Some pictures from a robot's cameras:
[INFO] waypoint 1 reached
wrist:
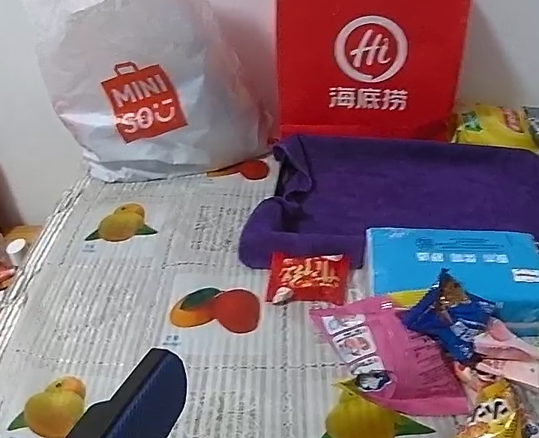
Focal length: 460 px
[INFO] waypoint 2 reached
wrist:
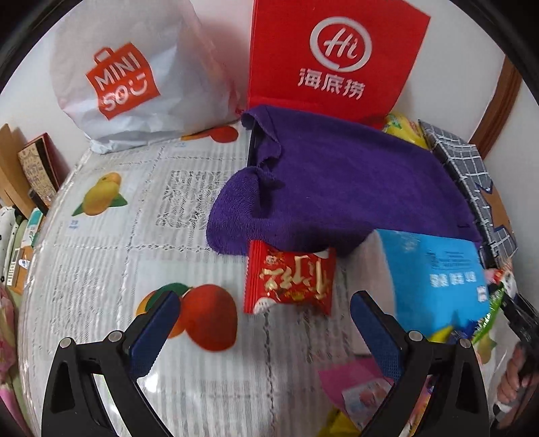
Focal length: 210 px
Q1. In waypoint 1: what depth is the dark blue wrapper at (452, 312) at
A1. 30 centimeters

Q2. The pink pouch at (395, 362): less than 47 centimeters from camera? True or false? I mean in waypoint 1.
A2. true

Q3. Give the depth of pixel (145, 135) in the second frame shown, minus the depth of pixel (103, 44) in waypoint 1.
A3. -24 centimeters

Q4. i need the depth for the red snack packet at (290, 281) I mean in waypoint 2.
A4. 14 centimeters

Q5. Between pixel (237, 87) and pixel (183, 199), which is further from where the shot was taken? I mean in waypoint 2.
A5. pixel (237, 87)

